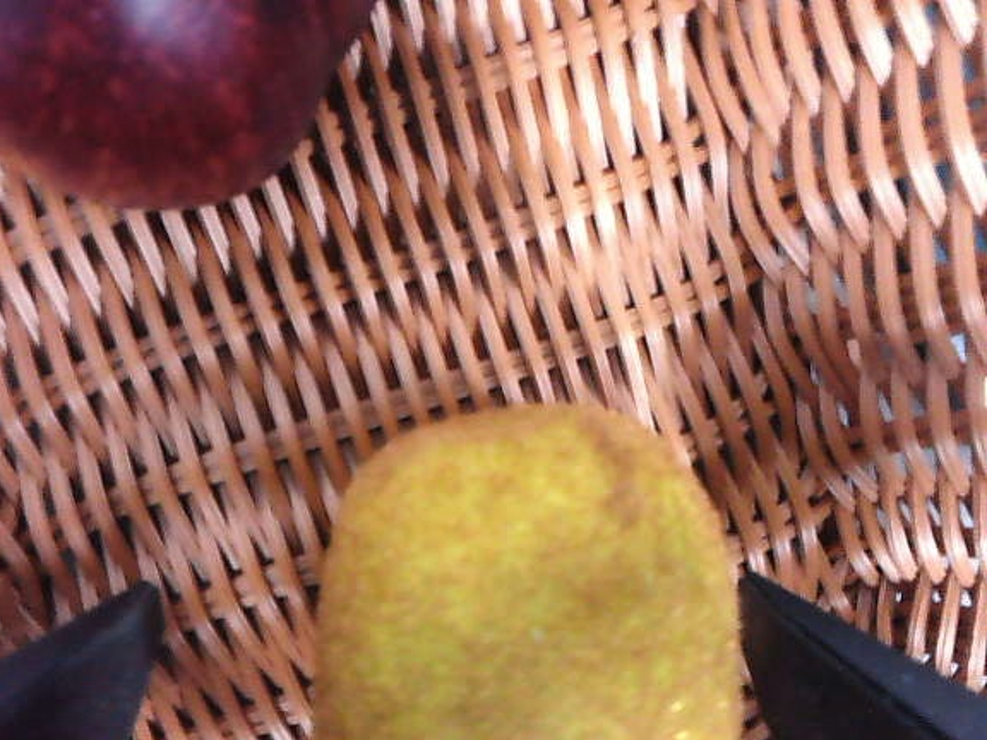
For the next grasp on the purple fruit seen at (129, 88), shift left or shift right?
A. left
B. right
A
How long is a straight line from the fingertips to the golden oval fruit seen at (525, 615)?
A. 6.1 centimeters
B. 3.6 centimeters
B
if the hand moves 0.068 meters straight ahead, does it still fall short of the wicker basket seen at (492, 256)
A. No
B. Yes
A
